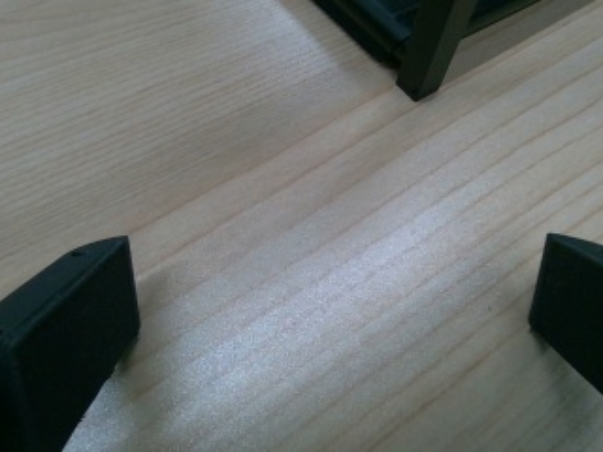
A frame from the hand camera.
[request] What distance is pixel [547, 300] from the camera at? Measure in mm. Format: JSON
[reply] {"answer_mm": 93}
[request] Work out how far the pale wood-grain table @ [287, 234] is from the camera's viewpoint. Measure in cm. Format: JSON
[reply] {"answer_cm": 13.4}
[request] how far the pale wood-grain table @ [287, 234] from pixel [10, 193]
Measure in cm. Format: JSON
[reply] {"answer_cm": 9.7}
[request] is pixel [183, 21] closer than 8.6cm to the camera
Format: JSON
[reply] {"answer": false}
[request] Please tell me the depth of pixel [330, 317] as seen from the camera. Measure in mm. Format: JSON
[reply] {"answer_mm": 123}
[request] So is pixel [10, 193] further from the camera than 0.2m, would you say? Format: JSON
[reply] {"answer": false}
